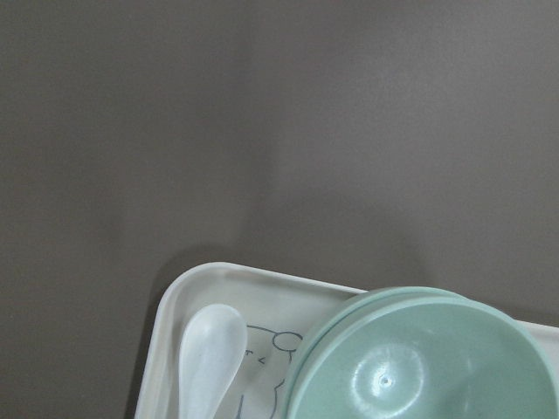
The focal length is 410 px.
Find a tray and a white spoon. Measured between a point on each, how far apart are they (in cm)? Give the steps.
Tray: at (280, 305), depth ≈ 24.9 cm
White spoon: at (212, 349), depth ≈ 22.9 cm
Difference in the image plane ≈ 4.3 cm
Depth difference = 24.9 - 22.9 = 2.0 cm
Total distance = √(difference in the image plane² + depth difference²) = √(4.3² + 2.0²) = 4.7 cm
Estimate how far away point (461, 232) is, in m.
0.270
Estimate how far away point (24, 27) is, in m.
0.225
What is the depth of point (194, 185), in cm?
24.1
